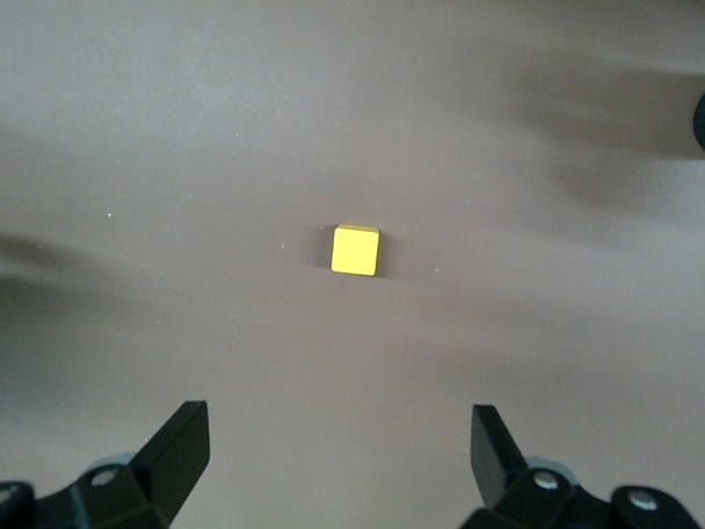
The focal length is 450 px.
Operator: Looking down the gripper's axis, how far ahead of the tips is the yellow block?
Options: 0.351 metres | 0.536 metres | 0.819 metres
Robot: 0.351 metres
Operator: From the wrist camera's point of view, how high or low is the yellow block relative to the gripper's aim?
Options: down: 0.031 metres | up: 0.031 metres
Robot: up: 0.031 metres
